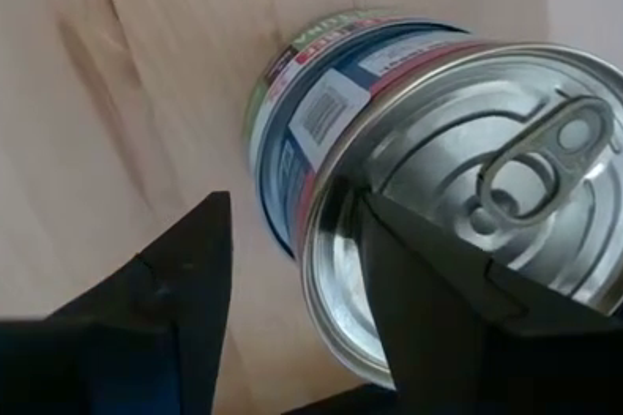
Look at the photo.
Laterally, the can lies away from the gripper tips by 3.9 cm right.
The can has a depth from the camera of 10.3 cm.
For pointing at the can, the required shift in the wrist image is up.
